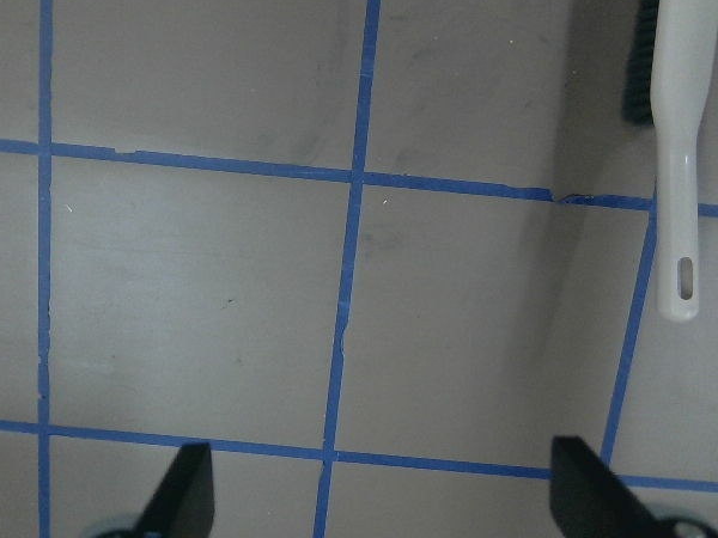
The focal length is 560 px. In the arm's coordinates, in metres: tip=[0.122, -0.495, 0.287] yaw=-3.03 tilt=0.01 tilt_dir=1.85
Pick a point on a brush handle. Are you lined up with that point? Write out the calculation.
Brush handle: at (687, 18)
Where the gripper would land: (354, 282)
Offset right in the picture ~ 0.217 m
Offset up in the picture ~ 0.181 m
Picture right, in the arm's axes = (cos(yaw), sin(yaw)) = (cos(-3.03), sin(-3.03)) = (-0.994, -0.111)
Picture up, in the arm's axes = (-sin(yaw), cos(yaw)) = (0.111, -0.994)
Move = offset right * picture right + offset up * picture up = 0.217 * (-0.994, -0.111) + 0.181 * (0.111, -0.994) = (-0.196, -0.204) m
New position = tip + move = (0.122, -0.495) + (-0.196, -0.204) = (-0.074, -0.699) m
Length of the move = sqrt((-0.196)**2 + (-0.204)**2) = 0.283 m
Lined up (within 0.02 m)? 0.283 >= 0.02, so no
